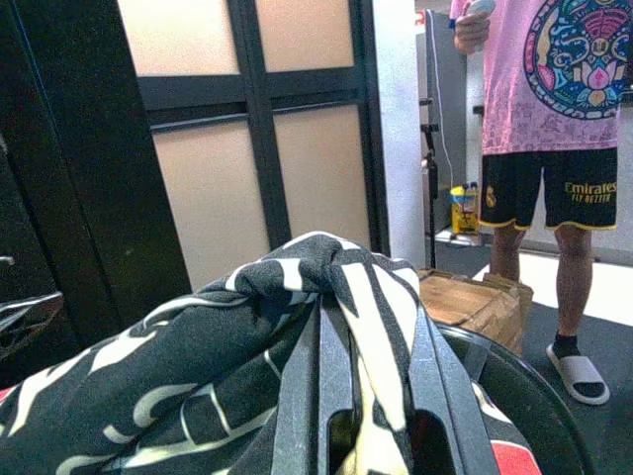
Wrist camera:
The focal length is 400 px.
What is the depth value of the spot at [417, 167]? In centimeters, please. Roughly is fine. Format: JSON -> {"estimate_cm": 126}
How far into the scene is the spot at [597, 153], counting from the camera? In centimeters, please. Roughly is fine. Format: JSON -> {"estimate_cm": 104}
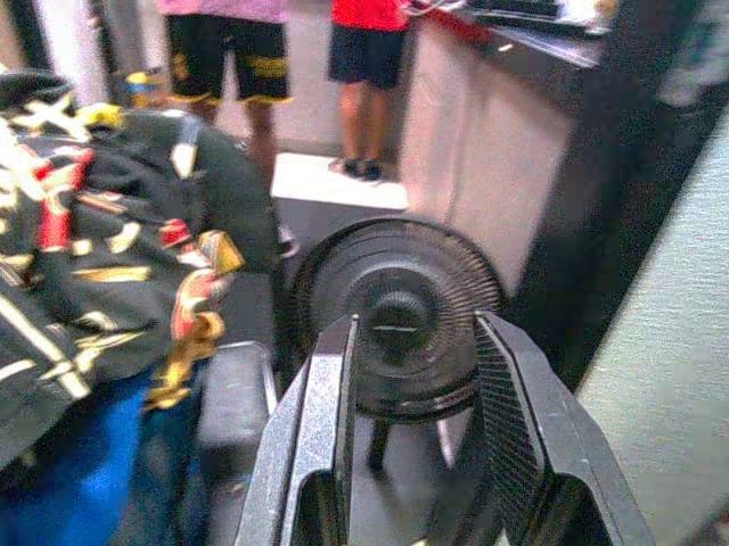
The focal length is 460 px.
What is the depth value of the spot at [637, 262]? In centimeters, please. Roughly is fine. Format: JSON -> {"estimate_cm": 36}
How far into the scene is the spot at [49, 476], counting from the camera? In centimeters, please. Roughly is fine. Format: JSON -> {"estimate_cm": 22}
